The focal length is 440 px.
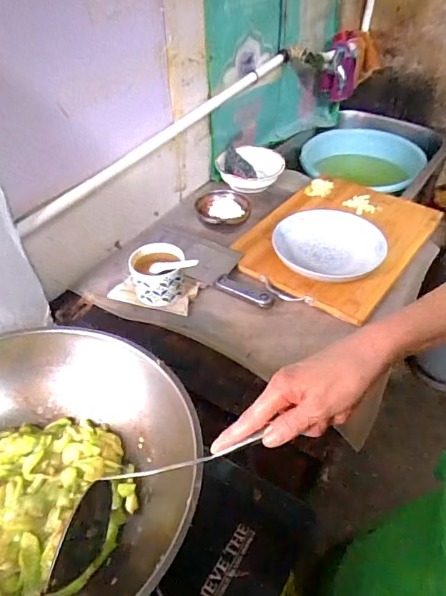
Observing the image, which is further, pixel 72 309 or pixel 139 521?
pixel 72 309

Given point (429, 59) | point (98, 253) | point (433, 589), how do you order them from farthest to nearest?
point (429, 59)
point (98, 253)
point (433, 589)

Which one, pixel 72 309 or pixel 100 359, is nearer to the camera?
pixel 100 359

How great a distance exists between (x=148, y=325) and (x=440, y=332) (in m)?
0.451

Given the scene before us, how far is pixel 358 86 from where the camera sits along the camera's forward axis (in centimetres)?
131.3

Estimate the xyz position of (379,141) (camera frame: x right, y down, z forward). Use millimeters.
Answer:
(472, -469, 1337)

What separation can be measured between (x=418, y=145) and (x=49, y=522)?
1355 millimetres

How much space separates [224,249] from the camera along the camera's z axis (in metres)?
0.830

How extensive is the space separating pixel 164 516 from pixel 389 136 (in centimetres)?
124.2

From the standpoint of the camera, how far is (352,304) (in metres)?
0.705

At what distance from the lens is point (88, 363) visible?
1.773ft

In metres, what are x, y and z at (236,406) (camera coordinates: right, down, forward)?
(0.019, 0.151, 0.607)

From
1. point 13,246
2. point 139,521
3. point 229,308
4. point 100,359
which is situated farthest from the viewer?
point 229,308

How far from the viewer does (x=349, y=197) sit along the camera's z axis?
935 mm

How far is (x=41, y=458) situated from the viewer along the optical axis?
0.486 metres

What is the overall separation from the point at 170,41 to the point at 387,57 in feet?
2.563

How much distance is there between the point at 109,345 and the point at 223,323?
0.721 ft

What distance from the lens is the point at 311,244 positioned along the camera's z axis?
795mm

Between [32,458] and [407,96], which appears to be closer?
[32,458]

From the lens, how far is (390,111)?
1.326 metres

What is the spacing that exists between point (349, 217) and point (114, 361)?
0.528m

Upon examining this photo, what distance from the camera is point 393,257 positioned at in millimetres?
785

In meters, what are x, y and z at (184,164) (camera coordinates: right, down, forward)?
(-0.083, -0.289, 0.968)
